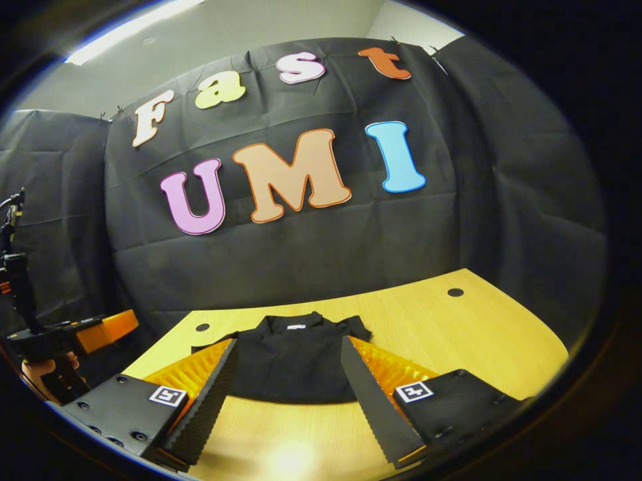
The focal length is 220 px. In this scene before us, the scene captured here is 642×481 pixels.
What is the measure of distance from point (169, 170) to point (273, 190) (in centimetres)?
44.7

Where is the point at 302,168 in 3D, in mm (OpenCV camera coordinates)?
(-52, -271, 694)

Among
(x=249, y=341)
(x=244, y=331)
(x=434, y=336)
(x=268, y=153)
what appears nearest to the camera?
(x=434, y=336)

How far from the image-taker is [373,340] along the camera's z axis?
1.440ft

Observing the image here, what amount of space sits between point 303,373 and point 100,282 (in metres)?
0.995

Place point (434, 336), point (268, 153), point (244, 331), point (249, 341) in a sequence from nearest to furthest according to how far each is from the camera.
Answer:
1. point (434, 336)
2. point (249, 341)
3. point (244, 331)
4. point (268, 153)

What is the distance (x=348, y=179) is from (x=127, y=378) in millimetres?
747

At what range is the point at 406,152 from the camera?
69.2 cm

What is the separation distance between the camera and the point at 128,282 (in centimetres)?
70.9

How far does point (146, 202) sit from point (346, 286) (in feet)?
2.896

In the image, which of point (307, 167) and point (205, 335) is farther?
point (307, 167)

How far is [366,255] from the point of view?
747mm

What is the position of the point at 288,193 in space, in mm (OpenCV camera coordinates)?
(-101, -178, 708)

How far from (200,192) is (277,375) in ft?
2.367

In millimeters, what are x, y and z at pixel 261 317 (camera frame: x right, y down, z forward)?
(-182, 276, 640)

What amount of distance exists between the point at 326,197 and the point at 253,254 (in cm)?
33.5

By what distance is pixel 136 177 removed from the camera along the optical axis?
0.649 meters

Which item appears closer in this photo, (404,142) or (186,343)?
(186,343)

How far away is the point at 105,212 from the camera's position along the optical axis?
2.065 ft

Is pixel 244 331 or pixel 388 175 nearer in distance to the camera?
pixel 244 331

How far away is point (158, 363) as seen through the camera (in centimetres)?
36.7

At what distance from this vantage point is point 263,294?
0.769m

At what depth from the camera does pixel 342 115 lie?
0.672 metres
